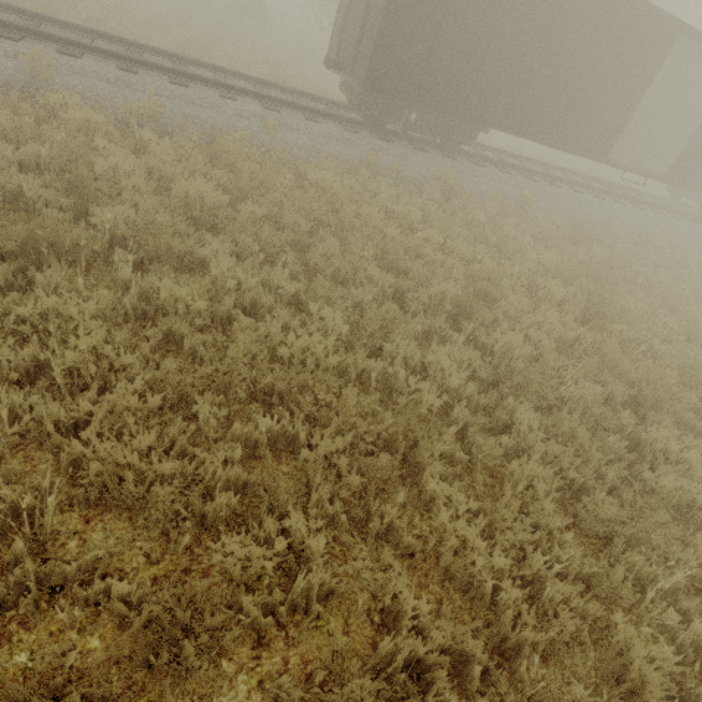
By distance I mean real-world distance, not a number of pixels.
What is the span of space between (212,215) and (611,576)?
6.49 meters

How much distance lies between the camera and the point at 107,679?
272cm

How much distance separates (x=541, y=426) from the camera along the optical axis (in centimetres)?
539

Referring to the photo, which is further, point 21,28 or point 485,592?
point 21,28

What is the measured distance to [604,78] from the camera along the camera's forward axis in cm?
1161

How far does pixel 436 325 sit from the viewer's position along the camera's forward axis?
6435 millimetres

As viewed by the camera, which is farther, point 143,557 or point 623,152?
point 623,152

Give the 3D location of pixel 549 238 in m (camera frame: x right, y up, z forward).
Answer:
(4.62, 2.60, 10.49)

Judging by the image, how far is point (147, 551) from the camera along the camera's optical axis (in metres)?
3.45

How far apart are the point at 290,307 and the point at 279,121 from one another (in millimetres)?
6437

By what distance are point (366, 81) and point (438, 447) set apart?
8988mm

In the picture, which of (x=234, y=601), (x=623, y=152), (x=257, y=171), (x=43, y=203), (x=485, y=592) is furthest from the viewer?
(x=623, y=152)

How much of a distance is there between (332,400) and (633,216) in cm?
1536

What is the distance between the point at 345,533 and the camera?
397 centimetres

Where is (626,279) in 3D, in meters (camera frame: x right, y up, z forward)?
(6.23, 1.61, 10.17)

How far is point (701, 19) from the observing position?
27949 mm

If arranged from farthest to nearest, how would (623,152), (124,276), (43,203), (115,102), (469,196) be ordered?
(623,152)
(469,196)
(115,102)
(43,203)
(124,276)

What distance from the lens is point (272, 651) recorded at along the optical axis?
3.19 m

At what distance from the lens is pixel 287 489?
12.5 feet

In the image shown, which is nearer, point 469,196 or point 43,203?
point 43,203

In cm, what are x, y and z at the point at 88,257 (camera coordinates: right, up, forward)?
(-299, 109, 557)

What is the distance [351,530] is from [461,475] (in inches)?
55.9

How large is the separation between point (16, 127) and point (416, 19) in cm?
777
